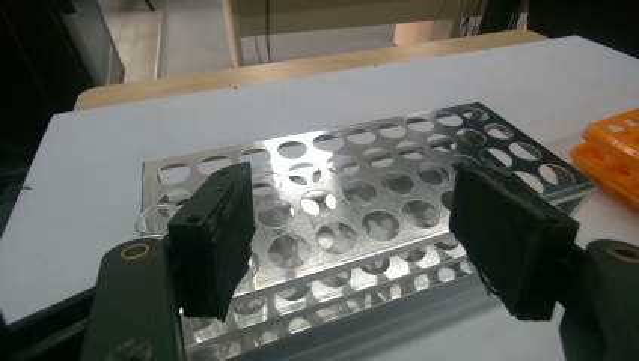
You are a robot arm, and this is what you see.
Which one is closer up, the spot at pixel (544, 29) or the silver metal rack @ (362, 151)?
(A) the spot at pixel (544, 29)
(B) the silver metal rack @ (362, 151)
(B)

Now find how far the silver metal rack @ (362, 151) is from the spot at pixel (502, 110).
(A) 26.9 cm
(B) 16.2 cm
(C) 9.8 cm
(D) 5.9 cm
(A)

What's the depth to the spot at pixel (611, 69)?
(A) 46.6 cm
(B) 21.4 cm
(A)

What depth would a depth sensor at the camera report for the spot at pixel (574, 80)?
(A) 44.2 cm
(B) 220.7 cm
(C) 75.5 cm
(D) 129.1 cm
(A)

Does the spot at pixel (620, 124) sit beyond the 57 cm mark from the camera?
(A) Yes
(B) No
(B)

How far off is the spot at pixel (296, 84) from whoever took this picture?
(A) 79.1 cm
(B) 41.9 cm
(B)

